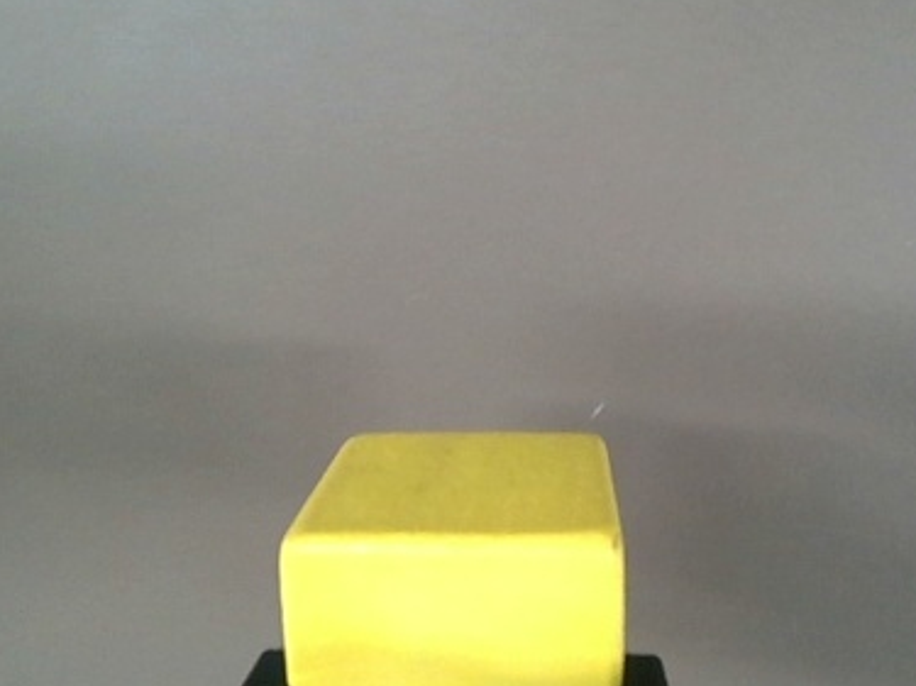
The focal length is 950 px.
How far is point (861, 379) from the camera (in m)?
0.299
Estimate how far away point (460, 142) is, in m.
0.288
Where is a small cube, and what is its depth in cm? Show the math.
Pixel: (453, 616)
Edges: (284, 631), (624, 631)
Size in the image = 624 − 284 = 340 px
Real size ≈ 5.0 cm
Depth = focal length × real size ÷ size in the image = 950 × 5.0 ÷ 340 = 14.0 cm
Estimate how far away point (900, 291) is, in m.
0.292
